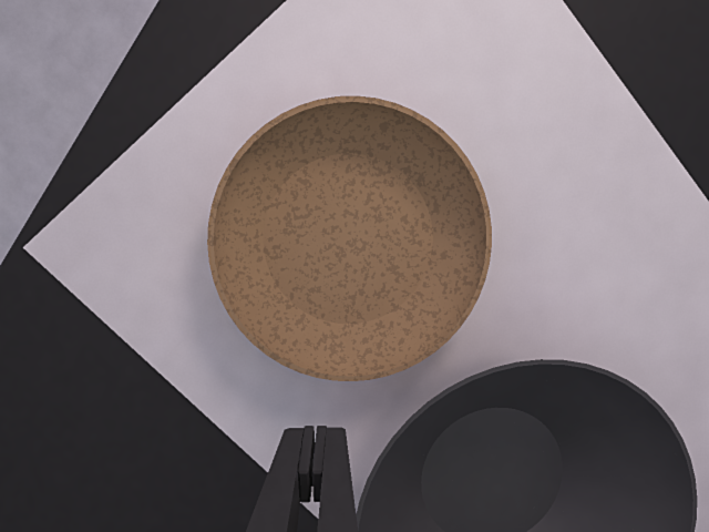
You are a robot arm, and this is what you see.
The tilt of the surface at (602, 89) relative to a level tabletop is 0°.
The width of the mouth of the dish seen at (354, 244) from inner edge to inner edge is 130 mm.
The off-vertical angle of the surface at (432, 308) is 50°.
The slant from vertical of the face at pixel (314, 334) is 55°.
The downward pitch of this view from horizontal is 80°.
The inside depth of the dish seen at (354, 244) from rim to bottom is 22 mm.
